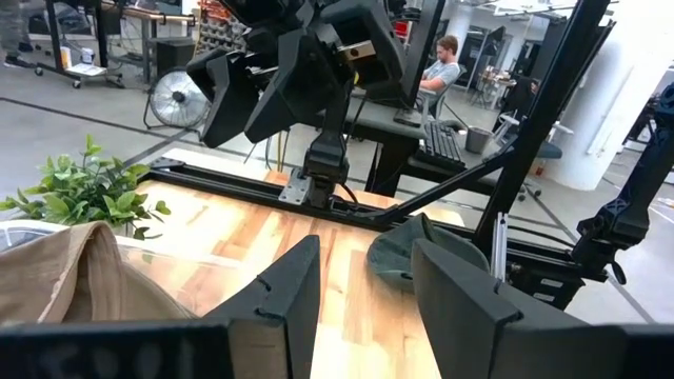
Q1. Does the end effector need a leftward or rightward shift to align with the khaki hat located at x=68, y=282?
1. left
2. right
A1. 1

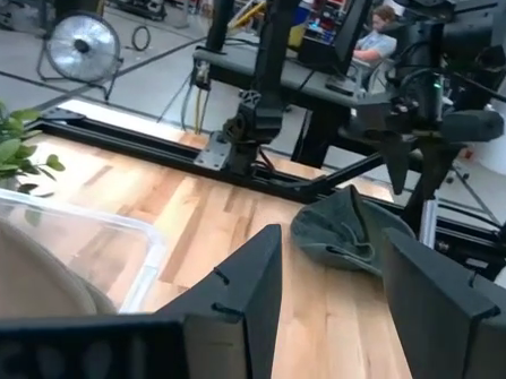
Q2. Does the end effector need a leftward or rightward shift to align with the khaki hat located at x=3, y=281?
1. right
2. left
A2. 2

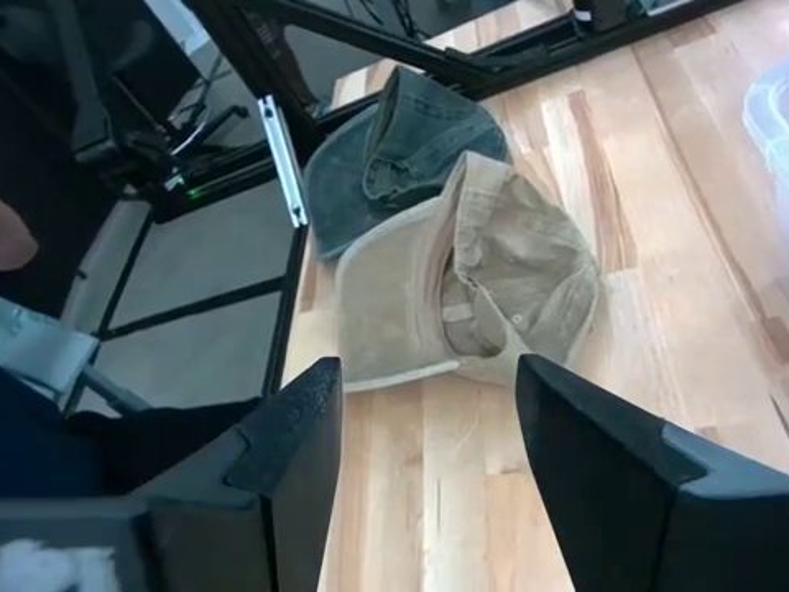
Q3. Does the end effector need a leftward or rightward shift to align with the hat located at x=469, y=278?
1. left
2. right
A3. 2

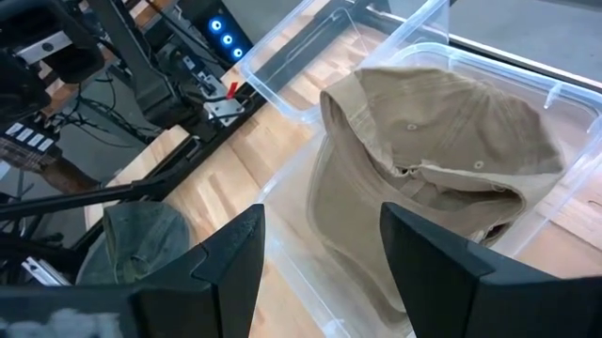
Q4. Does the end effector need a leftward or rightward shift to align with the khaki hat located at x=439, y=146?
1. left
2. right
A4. 2

